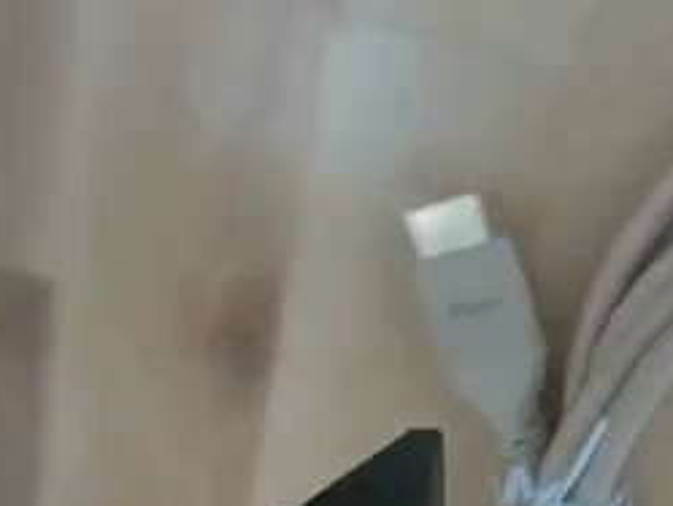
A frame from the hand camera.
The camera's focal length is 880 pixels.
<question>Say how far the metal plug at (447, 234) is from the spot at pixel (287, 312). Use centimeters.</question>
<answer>3.6 centimeters</answer>
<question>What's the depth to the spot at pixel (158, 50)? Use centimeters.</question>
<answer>17.3 centimeters</answer>
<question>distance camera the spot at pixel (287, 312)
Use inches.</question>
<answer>7.0 inches</answer>
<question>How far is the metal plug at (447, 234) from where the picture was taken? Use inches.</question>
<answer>6.4 inches</answer>
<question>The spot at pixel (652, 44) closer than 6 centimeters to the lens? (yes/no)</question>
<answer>no</answer>
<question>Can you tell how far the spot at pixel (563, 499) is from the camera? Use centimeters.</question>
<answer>16.0 centimeters</answer>
